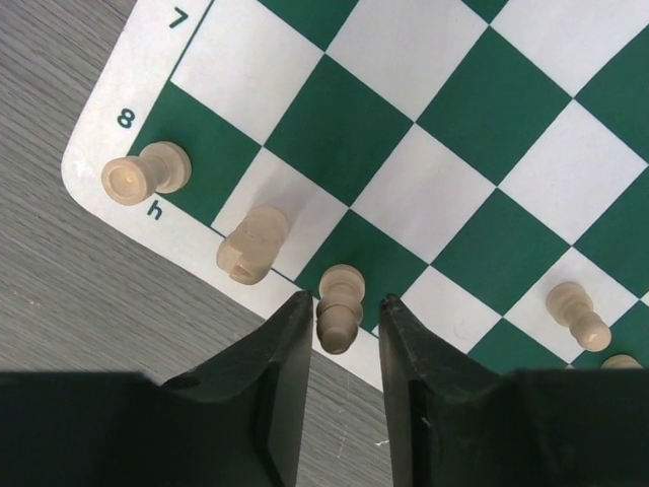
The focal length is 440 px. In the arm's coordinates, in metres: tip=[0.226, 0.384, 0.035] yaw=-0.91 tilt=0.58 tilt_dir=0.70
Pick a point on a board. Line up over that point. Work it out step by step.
Board: at (498, 147)
Going straight down, the gripper lands at: (342, 302)
Gap right in the picture ≈ 0.053 m
Gap up in the picture ≈ 0.050 m
Picture right, in the arm's axes = (cos(yaw), sin(yaw)) = (cos(-0.91), sin(-0.91)) = (0.614, -0.790)
Picture up, in the arm's axes = (-sin(yaw), cos(yaw)) = (0.790, 0.614)
Move = gap right × picture right + gap up × picture up = 0.053 × (0.614, -0.790) + 0.050 × (0.790, 0.614) = (0.072, -0.011) m
Target = tip + move = (0.226, 0.384) + (0.072, -0.011) = (0.298, 0.373) m
Length of the move = √(0.072² + (-0.011)²) = 0.073 m
Already lined up (within 0.02 m)? 0.073 ≥ 0.02, so no
